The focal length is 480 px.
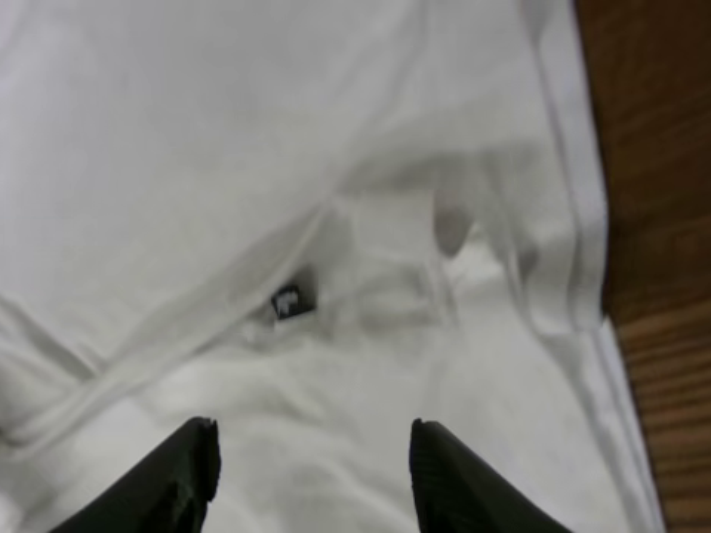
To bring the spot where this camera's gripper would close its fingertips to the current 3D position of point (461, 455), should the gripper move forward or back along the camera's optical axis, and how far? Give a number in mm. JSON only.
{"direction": "back", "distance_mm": 18}

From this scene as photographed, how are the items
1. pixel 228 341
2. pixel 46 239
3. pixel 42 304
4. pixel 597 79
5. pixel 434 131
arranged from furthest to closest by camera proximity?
1. pixel 42 304
2. pixel 46 239
3. pixel 228 341
4. pixel 434 131
5. pixel 597 79

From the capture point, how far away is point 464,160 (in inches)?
5.63

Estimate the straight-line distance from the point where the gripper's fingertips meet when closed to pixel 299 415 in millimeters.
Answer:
109

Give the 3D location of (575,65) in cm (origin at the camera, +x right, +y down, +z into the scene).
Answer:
(5.5, -5.0, 12.5)

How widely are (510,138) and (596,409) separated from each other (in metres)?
0.081

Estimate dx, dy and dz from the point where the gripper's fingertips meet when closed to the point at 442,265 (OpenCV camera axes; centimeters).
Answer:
(3.5, -3.5, 5.9)

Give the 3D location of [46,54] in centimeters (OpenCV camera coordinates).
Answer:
(-15.2, -10.5, 22.2)

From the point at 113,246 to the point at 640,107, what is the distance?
223 mm

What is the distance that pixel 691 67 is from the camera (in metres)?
0.115

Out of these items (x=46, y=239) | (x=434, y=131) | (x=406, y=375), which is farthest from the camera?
(x=46, y=239)

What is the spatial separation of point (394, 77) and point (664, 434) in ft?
0.411

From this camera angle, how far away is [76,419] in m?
0.294

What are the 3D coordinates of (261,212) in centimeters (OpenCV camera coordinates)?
(-3.6, -2.1, 18.3)

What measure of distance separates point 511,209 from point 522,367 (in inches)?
1.90

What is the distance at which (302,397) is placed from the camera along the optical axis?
0.195 m

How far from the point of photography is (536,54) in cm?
12.8

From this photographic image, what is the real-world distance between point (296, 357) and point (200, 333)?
0.054 metres

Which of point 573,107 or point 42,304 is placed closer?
point 573,107

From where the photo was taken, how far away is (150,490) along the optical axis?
61 millimetres

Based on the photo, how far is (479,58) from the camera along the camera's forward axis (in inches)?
5.29

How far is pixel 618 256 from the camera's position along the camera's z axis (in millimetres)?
131

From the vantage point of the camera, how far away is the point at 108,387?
0.265 m

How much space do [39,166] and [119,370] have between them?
121 mm

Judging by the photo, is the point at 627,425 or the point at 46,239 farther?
the point at 46,239

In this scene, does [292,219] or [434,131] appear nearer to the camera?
[434,131]

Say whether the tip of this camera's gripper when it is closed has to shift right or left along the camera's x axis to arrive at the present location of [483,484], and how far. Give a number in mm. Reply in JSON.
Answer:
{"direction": "right", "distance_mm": 26}
